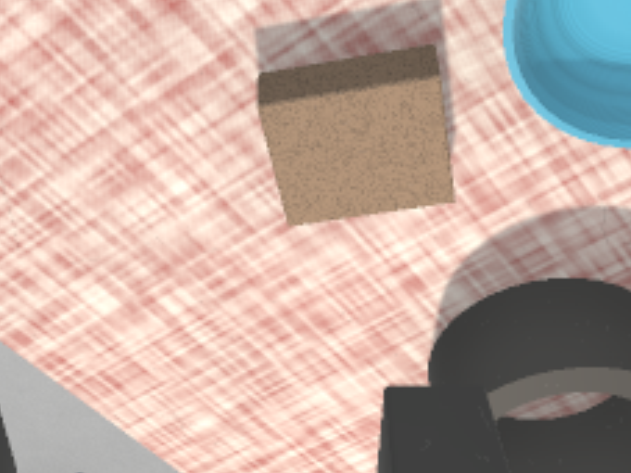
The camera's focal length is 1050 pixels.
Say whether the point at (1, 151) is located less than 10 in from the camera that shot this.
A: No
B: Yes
A
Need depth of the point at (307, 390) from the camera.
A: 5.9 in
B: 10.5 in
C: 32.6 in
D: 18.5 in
D
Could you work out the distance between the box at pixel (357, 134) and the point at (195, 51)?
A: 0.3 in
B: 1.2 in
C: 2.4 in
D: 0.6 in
C
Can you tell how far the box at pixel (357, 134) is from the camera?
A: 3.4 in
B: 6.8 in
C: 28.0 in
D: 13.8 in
D
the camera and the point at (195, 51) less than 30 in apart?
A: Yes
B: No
A
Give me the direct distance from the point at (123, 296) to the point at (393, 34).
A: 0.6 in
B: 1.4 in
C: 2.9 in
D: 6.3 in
D
